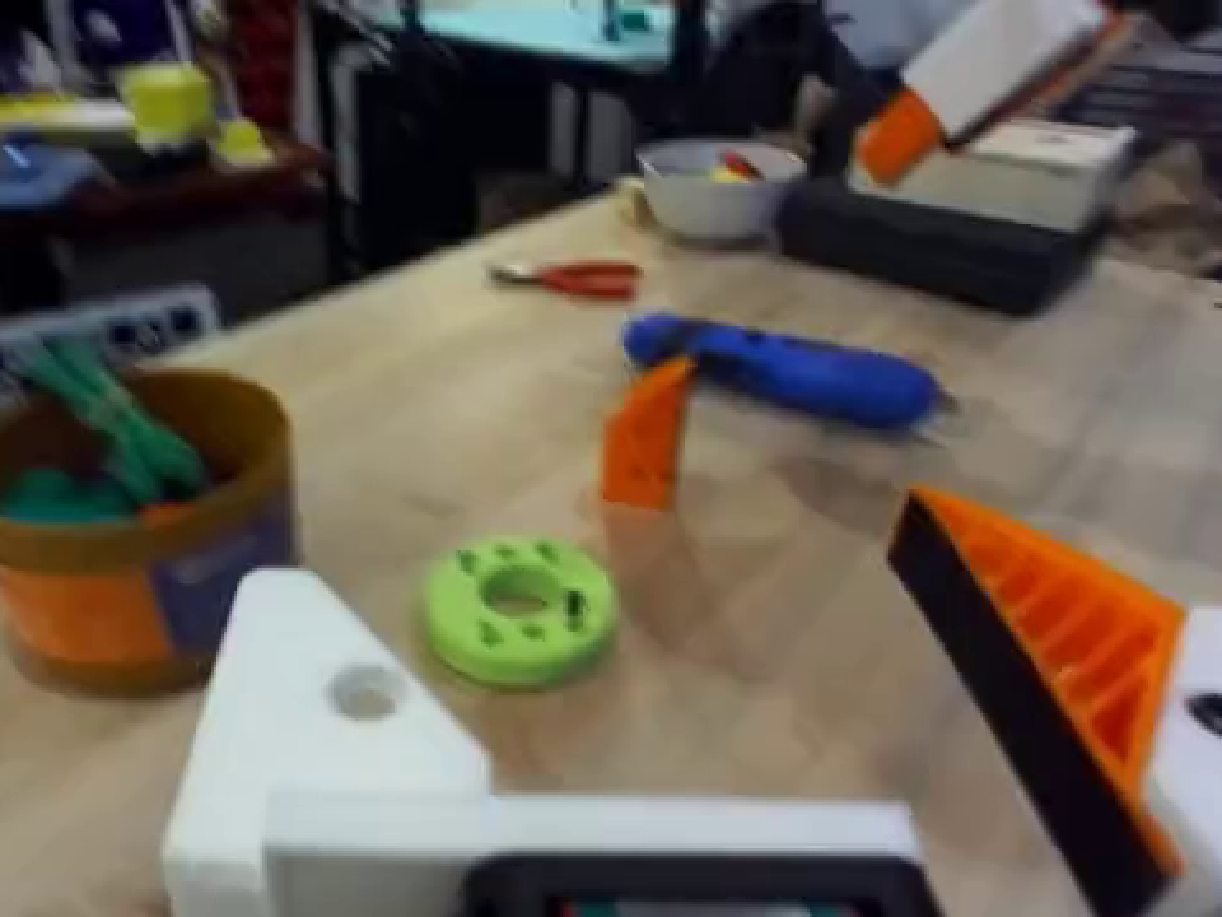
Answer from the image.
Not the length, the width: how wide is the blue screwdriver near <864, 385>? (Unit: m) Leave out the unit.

0.044

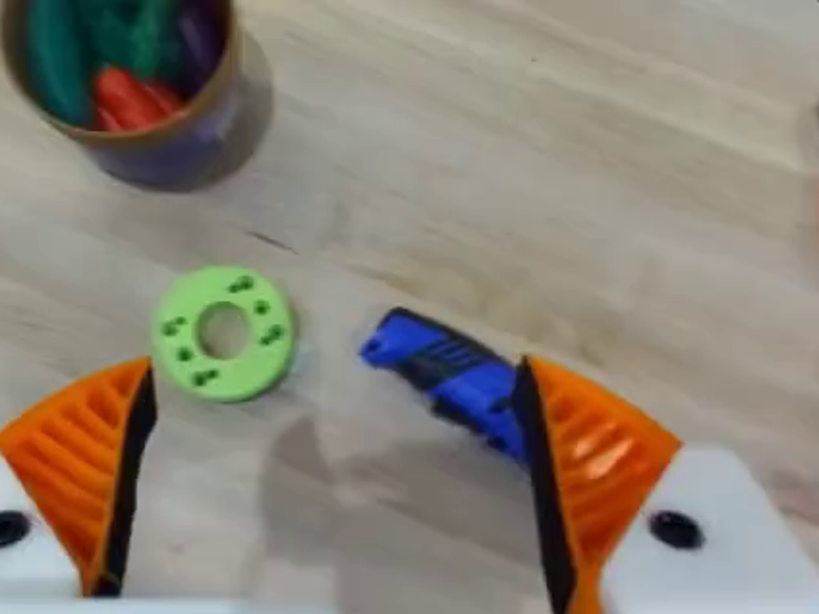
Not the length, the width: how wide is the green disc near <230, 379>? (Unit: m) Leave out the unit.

0.090

